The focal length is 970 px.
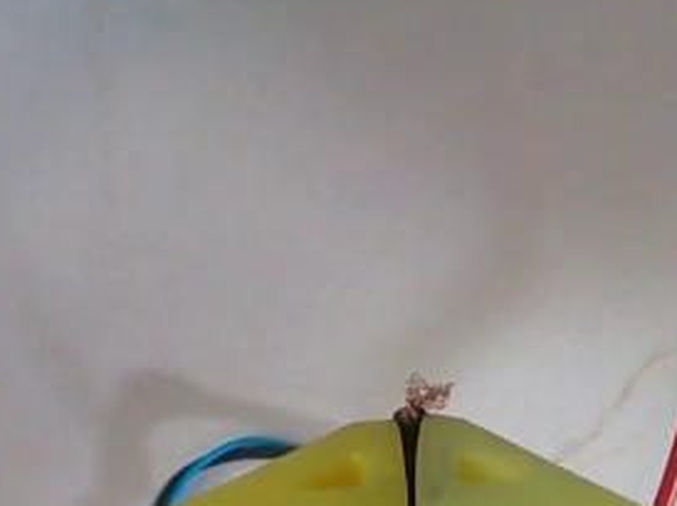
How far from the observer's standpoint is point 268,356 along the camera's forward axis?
24.1cm

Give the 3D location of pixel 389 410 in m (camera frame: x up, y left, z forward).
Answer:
(-0.034, -0.012, 0.221)

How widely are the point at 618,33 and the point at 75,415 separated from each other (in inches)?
7.67

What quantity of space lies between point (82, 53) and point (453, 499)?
212 millimetres

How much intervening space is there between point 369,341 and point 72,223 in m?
0.103

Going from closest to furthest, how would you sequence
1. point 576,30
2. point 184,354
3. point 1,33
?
point 576,30
point 184,354
point 1,33

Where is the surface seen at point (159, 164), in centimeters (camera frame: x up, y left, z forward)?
(2.3, 4.5, 25.1)

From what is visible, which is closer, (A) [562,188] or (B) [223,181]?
(A) [562,188]

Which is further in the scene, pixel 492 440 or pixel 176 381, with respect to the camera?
pixel 176 381

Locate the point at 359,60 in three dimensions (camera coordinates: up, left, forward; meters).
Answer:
(0.042, -0.005, 0.207)

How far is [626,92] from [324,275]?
8.3 centimetres

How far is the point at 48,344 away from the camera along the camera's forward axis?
294mm

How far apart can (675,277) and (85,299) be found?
0.169m

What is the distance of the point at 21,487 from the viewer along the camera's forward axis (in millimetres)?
316

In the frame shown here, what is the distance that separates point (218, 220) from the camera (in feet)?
0.794

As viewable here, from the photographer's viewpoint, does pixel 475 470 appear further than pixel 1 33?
No

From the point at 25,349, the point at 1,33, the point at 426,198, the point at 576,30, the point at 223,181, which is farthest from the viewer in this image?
the point at 25,349

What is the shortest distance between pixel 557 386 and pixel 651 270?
3.2cm

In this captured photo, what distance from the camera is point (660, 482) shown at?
18.3 centimetres

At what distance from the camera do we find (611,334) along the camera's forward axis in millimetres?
184

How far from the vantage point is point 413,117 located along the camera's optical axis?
0.201 m

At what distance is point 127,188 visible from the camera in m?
0.261

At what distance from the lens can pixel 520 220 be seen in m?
0.191
